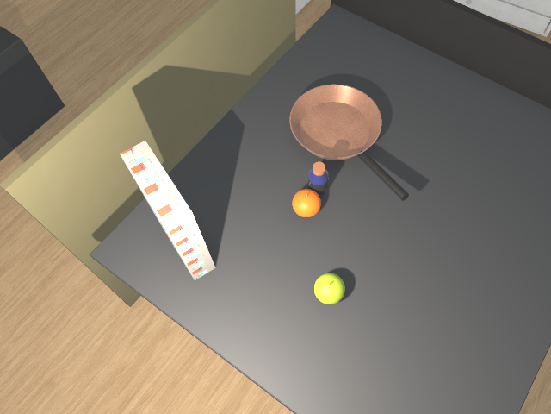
* **the box @ (169, 208) distance from lens (feet):** 2.9
* **the bottle @ (318, 178) distance from lens (feet):** 3.8
* **the pan @ (340, 127) distance from lens (feet):** 4.3
* **point (139, 174) distance from lens (feet):** 3.0
